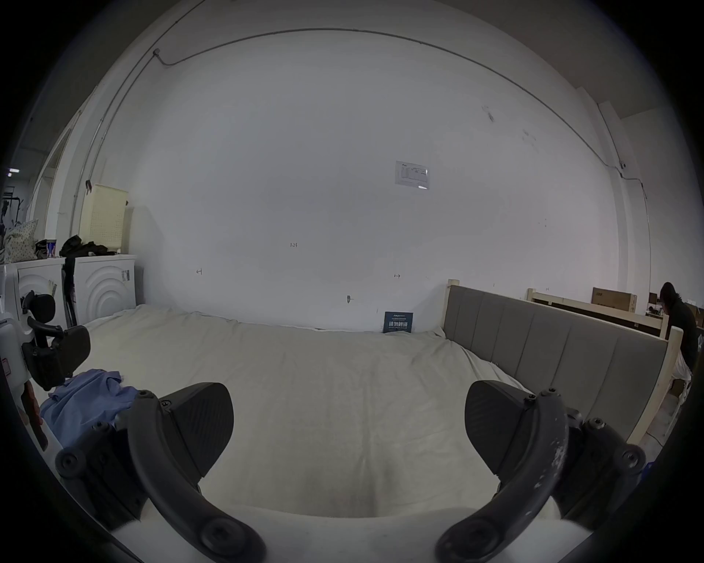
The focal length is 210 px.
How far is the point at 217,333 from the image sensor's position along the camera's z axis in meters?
0.83

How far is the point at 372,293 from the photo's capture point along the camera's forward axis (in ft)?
3.96

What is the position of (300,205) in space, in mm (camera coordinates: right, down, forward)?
(-301, -444, 1130)

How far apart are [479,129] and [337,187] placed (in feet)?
4.15

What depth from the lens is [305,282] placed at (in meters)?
1.17

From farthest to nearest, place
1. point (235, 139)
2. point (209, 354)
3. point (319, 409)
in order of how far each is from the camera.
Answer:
1. point (235, 139)
2. point (209, 354)
3. point (319, 409)

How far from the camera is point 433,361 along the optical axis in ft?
2.52

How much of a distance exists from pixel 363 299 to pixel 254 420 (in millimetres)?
898

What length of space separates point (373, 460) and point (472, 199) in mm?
1486

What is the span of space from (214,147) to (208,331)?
1.22 meters

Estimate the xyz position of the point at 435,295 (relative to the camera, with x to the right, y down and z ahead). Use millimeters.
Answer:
(518, 83, 1231)

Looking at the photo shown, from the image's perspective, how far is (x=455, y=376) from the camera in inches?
25.00

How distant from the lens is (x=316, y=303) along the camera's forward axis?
1.19 meters

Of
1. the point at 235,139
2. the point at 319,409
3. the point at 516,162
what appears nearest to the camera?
the point at 319,409

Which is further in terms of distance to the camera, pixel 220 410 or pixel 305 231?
pixel 305 231

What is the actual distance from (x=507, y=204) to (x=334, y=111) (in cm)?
139.5

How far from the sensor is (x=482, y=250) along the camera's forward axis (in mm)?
1227

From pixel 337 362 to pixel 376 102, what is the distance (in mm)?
1593

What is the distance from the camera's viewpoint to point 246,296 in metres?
1.15

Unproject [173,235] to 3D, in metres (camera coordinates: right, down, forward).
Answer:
(-1.244, -0.326, 1.079)

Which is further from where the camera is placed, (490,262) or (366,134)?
(490,262)

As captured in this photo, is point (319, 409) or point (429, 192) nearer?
point (319, 409)

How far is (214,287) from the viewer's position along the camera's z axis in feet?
3.72
